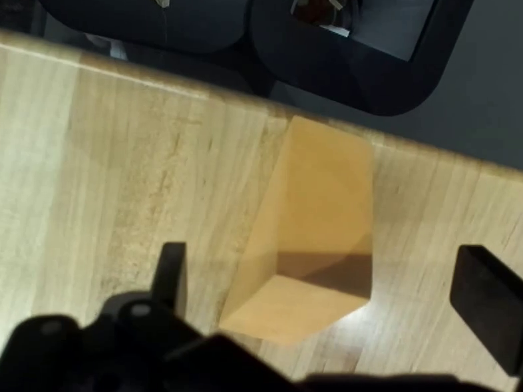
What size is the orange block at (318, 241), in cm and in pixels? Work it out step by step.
Real span ≈ 9.7 cm
Edge pixels: (282, 343), (356, 136)
Span in the image = sqrt((356 - 282)^2 + (343 - 136)^2) = 220 px
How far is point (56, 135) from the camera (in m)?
0.197
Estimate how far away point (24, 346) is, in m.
0.100
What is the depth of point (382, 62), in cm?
66.1
